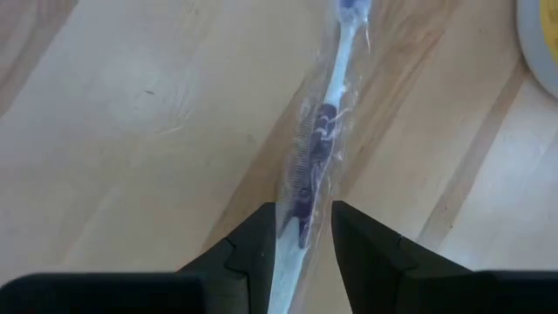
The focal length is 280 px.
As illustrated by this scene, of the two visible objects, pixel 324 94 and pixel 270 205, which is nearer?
pixel 270 205

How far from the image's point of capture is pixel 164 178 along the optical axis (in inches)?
4.43

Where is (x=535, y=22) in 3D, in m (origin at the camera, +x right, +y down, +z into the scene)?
(0.119, -0.064, 0.131)

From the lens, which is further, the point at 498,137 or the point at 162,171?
the point at 498,137

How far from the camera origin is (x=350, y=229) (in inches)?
3.34

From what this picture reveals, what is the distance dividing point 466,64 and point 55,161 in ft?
0.602

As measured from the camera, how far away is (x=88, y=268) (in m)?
0.110

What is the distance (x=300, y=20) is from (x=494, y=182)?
12.7 cm

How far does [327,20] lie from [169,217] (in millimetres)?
106

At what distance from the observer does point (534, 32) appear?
132 mm

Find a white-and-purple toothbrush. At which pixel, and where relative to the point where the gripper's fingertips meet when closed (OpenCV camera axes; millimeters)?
(316, 131), offset (5, -31, 14)

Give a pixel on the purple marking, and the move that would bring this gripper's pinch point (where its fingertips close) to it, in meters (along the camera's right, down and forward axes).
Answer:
(300, 205), offset (-0.002, 0.001, 0.014)

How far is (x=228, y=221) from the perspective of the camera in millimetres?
119

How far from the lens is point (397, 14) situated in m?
0.127

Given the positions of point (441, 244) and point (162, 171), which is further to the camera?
point (441, 244)

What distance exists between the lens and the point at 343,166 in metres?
0.127

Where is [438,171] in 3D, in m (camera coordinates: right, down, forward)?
(0.077, 0.006, 0.137)

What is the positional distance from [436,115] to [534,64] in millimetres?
57

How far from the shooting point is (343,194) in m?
0.128
